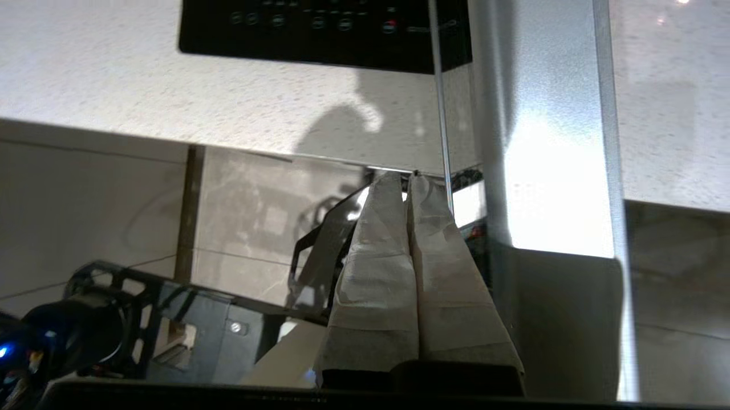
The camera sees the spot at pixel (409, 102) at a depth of 35.6 cm.
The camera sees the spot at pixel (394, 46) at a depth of 35.3 cm.
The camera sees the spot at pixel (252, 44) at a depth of 37.4 cm.
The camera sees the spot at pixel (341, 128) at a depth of 36.6 cm.
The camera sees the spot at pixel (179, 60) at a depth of 39.5 cm.
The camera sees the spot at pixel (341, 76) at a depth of 36.4 cm.
